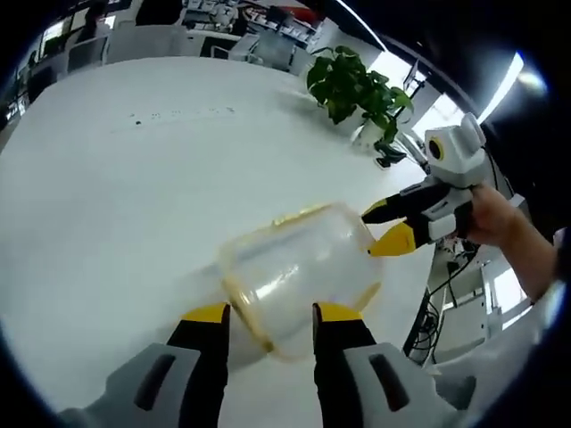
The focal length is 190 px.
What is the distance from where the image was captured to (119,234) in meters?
0.152

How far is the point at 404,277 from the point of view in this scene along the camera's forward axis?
32.2 centimetres

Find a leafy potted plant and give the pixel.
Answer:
[357,87]

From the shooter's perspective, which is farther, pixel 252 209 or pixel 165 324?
pixel 252 209

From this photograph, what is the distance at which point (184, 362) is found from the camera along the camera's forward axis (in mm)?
47

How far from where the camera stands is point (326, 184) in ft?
1.195

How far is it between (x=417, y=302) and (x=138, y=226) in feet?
1.673

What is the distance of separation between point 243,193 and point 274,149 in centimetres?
14.0

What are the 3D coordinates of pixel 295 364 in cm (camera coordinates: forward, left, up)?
(16.2, -1.7, -16.5)

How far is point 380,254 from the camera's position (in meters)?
0.174

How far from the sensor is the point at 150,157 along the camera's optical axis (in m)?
0.220

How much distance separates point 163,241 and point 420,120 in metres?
5.457

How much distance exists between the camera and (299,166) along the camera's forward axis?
13.95 inches

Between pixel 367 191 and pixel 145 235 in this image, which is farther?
pixel 367 191

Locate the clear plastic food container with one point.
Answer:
(300, 272)

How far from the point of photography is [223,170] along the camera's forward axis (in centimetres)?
26.7

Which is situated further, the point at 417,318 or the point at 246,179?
the point at 417,318

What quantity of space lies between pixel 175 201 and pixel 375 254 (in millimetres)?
239

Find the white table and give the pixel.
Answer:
(133,177)

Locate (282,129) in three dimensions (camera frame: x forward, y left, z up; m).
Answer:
(0.411, -0.004, 0.203)
